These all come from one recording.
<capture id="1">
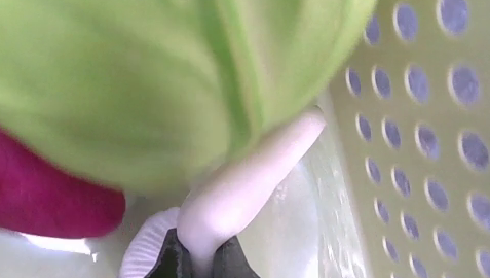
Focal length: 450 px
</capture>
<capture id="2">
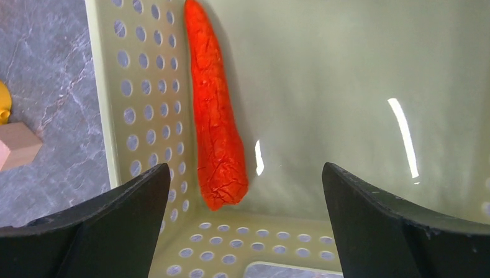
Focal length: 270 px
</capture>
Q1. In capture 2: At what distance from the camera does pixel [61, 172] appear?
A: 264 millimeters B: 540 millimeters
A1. A

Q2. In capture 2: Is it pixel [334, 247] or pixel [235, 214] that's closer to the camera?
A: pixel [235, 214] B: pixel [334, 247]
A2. B

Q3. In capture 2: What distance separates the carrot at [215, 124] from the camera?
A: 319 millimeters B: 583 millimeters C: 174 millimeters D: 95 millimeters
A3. C

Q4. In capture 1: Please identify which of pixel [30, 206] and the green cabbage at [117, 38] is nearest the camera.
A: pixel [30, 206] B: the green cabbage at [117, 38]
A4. B

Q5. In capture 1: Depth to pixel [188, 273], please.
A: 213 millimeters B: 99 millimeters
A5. B

